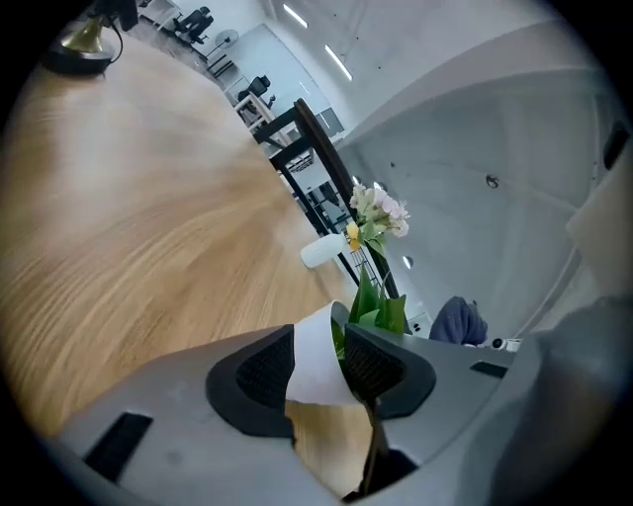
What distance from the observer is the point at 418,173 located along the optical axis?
10.152 ft

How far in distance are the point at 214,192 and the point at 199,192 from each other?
0.031 meters

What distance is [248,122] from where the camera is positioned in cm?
284.4

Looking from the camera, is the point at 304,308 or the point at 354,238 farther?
the point at 354,238

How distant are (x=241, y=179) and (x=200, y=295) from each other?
0.874 ft

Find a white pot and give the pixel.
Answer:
(309,347)

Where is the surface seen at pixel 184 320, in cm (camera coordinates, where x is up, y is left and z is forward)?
(-5.7, 11.1, 9.4)

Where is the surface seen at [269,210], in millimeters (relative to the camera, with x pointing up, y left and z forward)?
(99, 114, 343)

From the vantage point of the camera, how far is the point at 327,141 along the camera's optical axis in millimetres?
549

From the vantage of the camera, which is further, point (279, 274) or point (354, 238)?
point (354, 238)

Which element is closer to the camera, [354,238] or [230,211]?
[230,211]

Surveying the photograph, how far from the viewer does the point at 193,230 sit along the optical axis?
5.48 inches

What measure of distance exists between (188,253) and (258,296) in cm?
10.2

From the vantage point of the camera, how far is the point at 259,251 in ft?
0.790

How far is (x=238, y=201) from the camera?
0.809ft

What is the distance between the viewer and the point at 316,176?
6.149 metres

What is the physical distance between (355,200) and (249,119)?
4382mm

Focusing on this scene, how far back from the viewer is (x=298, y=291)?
0.958ft
